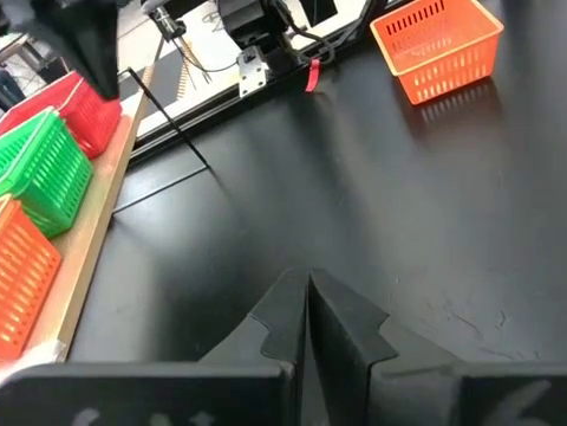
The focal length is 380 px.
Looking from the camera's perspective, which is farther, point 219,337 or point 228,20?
point 228,20

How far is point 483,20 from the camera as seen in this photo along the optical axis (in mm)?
420

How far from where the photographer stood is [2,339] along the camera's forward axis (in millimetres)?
241

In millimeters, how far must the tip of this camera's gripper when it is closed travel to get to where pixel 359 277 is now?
253

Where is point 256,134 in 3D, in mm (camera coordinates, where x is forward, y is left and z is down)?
(578, 41, -118)

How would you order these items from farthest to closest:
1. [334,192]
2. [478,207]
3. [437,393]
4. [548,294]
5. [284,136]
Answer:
[284,136] > [334,192] > [478,207] > [548,294] > [437,393]

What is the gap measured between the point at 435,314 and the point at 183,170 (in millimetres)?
437

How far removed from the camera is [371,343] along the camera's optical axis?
0.209 ft

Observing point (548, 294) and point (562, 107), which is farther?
point (562, 107)

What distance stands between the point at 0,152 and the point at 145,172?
0.940 feet

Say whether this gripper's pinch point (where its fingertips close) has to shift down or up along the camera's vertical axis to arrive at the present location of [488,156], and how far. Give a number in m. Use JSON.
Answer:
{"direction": "up", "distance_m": 0.074}

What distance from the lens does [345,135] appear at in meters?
0.49

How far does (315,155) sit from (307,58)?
0.707ft

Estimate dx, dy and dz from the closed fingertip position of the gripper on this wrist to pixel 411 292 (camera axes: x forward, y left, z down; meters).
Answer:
(0.212, -0.100, 0.047)

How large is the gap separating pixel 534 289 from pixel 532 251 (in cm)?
3.3

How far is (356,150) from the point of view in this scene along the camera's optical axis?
459 mm

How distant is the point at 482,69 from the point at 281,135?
258 millimetres

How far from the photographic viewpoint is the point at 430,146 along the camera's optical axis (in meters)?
0.41

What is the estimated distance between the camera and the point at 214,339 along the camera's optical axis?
1.246ft

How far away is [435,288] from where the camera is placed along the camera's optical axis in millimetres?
316

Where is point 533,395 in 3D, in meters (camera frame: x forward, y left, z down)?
(0.036, -0.023, 0.017)

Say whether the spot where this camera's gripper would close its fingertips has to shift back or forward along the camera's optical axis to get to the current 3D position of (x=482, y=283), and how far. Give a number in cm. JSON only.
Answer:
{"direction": "forward", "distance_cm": 19.3}

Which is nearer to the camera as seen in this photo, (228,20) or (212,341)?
(212,341)

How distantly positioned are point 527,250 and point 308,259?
0.19 metres

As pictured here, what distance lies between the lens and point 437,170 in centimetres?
38.9

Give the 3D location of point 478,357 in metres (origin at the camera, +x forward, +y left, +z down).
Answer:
(0.271, -0.138, 0.102)

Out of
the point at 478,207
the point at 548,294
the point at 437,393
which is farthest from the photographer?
the point at 478,207
